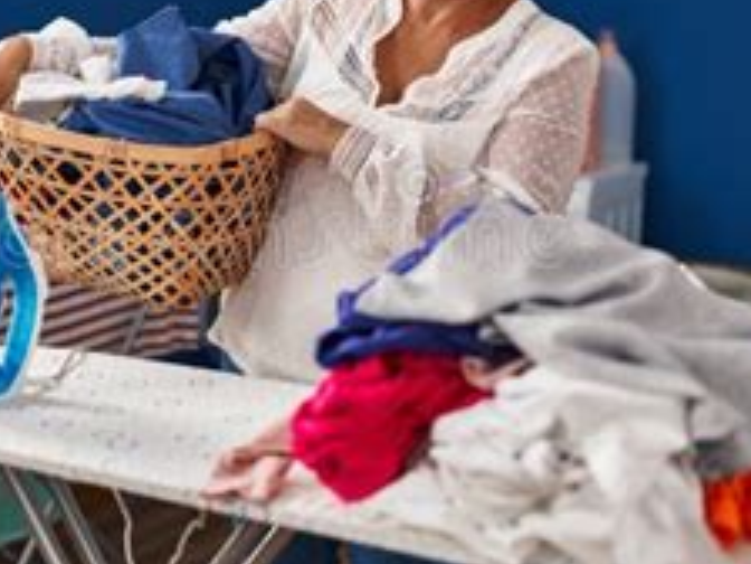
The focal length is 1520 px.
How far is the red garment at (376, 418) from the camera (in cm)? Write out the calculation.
Edge pixels: (318, 481), (455, 357)
Physical span ≈ 14.5 cm
Apparent span = √((455 - 318)² + (481 - 357)²) = 185 px
Distance = focal length · physical span / apparent span = 1520 · 14.5 / 185 = 119.1 cm
